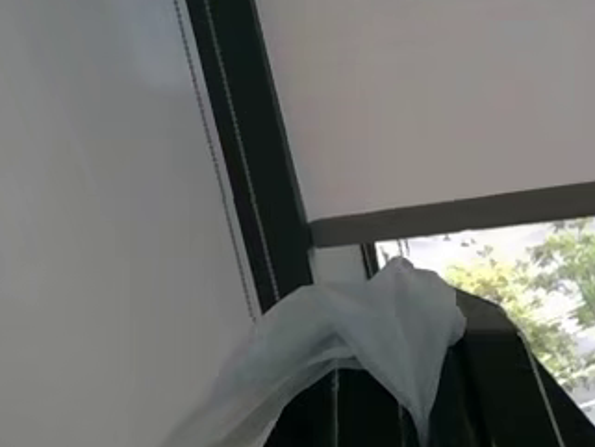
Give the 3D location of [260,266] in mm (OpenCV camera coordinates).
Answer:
(-38, 45, 767)

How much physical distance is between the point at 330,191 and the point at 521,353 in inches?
27.00

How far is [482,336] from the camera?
7.7cm

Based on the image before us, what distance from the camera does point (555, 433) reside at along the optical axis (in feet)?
0.216

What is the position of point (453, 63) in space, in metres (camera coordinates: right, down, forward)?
(0.141, -0.143, 0.654)

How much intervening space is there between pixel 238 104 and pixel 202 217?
12.7cm

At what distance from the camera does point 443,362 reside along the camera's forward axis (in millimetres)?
75

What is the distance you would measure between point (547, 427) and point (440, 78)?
2.055ft

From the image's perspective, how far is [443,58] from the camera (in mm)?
657

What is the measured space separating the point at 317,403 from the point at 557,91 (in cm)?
60.2

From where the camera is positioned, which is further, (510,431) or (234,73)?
(234,73)

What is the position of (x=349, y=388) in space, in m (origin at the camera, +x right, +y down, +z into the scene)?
(0.005, 0.016, 0.072)

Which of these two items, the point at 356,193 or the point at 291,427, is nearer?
the point at 291,427

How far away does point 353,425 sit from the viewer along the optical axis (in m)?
0.068

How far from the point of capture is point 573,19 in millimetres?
590

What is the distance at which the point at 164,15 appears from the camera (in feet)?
2.461

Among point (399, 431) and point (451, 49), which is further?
point (451, 49)

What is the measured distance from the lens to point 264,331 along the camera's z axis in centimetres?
9.0

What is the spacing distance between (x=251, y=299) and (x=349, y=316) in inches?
29.33

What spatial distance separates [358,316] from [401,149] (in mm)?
640

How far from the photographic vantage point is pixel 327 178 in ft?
2.481
